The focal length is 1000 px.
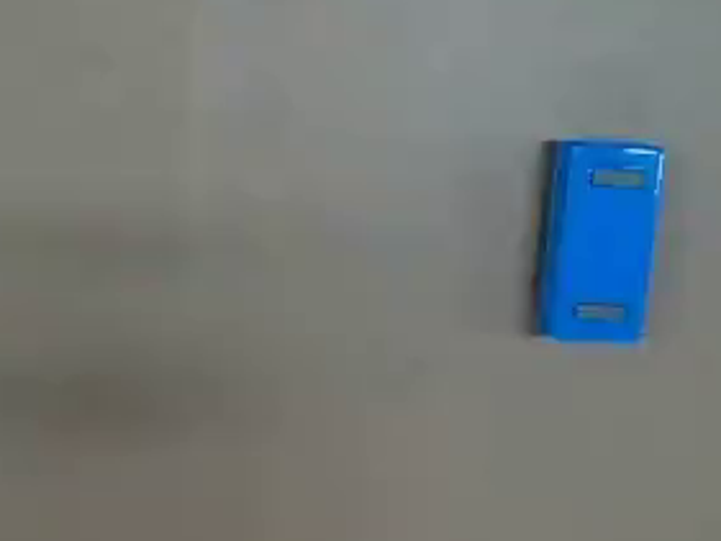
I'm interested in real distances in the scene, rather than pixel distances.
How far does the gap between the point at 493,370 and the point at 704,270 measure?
13.1cm

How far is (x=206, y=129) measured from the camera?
556mm

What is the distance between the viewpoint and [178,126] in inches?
21.83

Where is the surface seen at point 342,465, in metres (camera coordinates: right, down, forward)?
(-0.012, 0.116, 0.589)

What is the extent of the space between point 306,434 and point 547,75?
0.245 m

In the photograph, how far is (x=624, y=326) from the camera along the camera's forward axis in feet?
1.831

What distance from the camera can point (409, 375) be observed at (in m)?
0.584

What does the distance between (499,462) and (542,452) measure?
2.6 centimetres

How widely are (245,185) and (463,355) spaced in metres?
0.159

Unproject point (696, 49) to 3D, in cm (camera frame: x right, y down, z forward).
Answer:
(18.2, -12.1, 57.1)

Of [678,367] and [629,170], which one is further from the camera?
[678,367]

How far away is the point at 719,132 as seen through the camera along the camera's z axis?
57.9cm

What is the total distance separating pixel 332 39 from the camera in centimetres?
55.5

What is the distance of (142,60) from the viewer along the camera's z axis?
54.8 cm

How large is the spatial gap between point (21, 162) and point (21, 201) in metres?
0.022

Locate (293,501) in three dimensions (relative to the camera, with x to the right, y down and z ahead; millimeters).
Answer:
(-41, 138, 590)

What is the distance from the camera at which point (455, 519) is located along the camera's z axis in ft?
1.965

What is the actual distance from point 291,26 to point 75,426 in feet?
0.863

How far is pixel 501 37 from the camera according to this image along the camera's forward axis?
0.562 m
